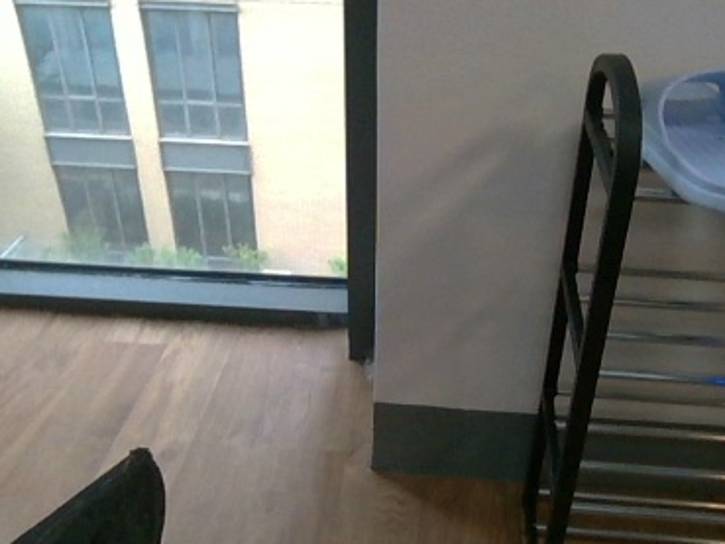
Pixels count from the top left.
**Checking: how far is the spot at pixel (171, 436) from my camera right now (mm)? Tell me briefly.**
I'd say 982 mm.

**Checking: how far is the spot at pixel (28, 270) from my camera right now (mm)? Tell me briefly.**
I'd say 1357 mm.

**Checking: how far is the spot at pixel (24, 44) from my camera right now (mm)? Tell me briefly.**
I'd say 1181 mm.

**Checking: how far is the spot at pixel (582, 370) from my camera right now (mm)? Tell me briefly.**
I'd say 547 mm.

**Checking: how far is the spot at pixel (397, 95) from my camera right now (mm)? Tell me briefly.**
I'd say 671 mm.

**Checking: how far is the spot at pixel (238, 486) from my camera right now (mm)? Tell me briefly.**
I'd say 904 mm.

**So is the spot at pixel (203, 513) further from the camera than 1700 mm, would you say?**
no

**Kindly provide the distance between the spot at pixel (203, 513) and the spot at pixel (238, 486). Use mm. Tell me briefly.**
approx 53 mm

